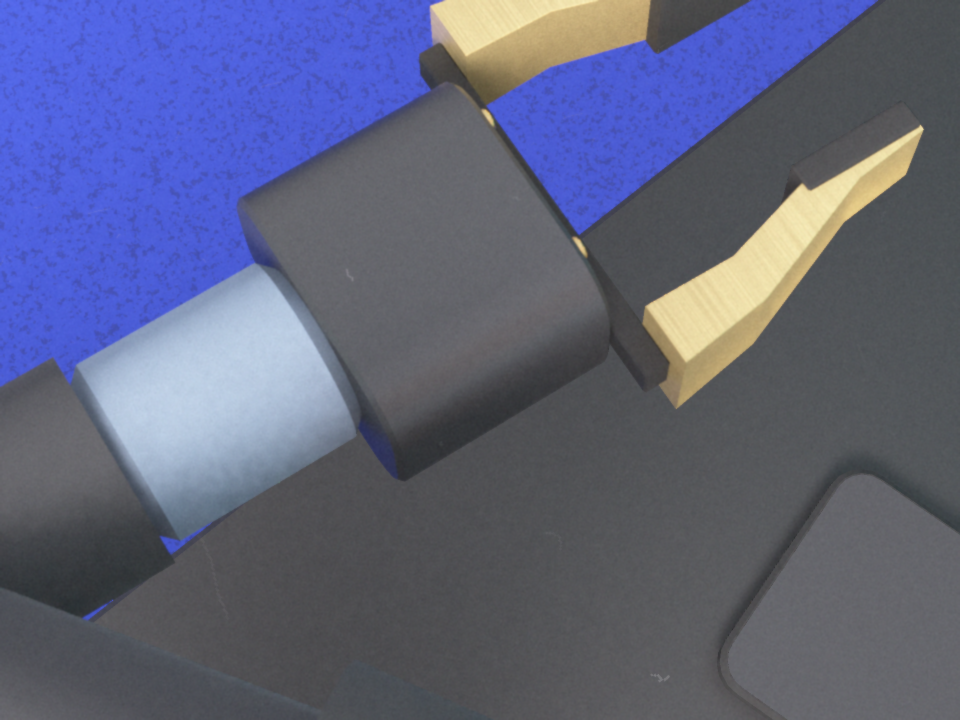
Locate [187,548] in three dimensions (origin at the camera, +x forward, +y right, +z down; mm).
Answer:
(580, -83, 54)

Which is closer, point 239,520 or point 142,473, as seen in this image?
point 142,473

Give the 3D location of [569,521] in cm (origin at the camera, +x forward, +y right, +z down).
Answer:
(58.8, 2.6, 4.7)

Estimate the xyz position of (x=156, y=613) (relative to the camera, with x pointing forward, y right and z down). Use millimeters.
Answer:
(574, -91, 71)

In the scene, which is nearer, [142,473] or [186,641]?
[142,473]

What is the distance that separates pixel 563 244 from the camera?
0.400 meters

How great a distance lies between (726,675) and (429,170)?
0.222 metres

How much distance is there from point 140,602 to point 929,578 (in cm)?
22.4

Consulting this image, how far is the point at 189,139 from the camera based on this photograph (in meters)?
1.412

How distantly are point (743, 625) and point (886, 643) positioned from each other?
4.1 cm

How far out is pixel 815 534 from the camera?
58.2 centimetres

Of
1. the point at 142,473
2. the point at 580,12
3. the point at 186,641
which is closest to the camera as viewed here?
the point at 142,473

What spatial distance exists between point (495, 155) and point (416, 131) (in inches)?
0.67

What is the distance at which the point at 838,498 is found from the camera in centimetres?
58.5

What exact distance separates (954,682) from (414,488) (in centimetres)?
16.2

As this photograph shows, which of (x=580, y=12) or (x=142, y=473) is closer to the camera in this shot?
(x=142, y=473)

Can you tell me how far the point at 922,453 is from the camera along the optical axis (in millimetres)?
599

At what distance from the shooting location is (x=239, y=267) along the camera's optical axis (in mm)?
1389

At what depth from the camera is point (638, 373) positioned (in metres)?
0.412

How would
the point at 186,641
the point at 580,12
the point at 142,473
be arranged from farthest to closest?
the point at 186,641
the point at 580,12
the point at 142,473

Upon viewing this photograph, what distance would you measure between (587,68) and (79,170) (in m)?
0.362

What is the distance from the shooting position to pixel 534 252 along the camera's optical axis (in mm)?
399

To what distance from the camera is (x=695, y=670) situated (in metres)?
0.578
